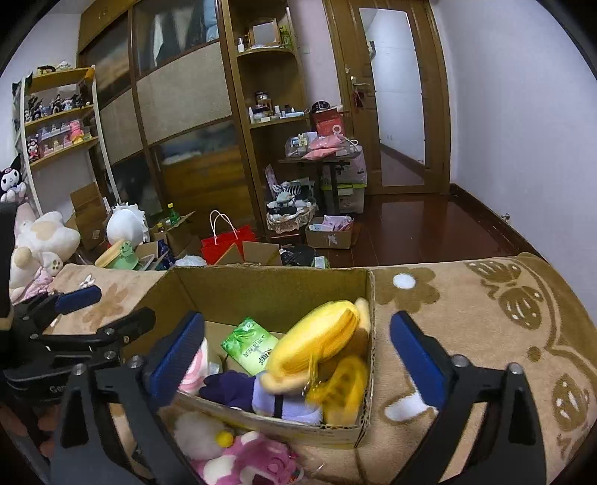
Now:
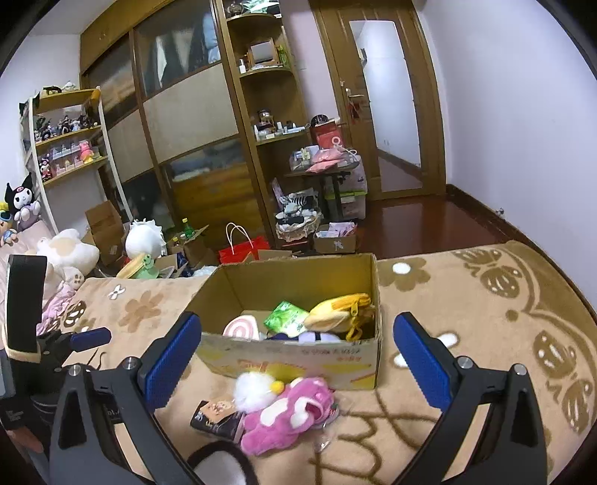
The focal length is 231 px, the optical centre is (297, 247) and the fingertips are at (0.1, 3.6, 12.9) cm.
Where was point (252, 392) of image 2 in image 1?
[195, 436]
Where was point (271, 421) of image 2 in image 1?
[213, 481]
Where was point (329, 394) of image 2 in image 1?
[289, 461]
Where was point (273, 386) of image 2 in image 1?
[219, 438]
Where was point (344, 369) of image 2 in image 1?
[311, 437]
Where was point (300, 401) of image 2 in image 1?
[247, 471]
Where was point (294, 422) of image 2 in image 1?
out of view
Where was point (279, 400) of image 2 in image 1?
[226, 456]
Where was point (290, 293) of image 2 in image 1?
[258, 307]
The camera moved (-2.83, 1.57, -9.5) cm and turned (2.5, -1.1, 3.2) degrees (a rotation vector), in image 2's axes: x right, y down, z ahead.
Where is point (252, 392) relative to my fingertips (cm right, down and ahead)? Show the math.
In image 1: (195, 436)
Lens distortion: too large to triangulate
Estimated depth: about 22.6 cm
Right of the camera: about -5.3 cm
Down from the camera: about 16.8 cm
Offset = (right, down, depth) - fingertips = (-5.3, 16.8, 22.6) - (0.1, 3.6, 12.9) = (-5.4, 13.2, 9.7) cm
Between the fingers? no
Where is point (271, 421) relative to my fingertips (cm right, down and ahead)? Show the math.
In image 1: (213, 481)
Lens distortion: too large to triangulate
Estimated depth: about 19.1 cm
Right of the camera: about -2.8 cm
Down from the camera: about 18.3 cm
Offset = (right, down, depth) - fingertips = (-2.8, 18.3, 19.1) - (0.1, 3.6, 12.9) = (-2.9, 14.7, 6.2) cm
Between the fingers? no
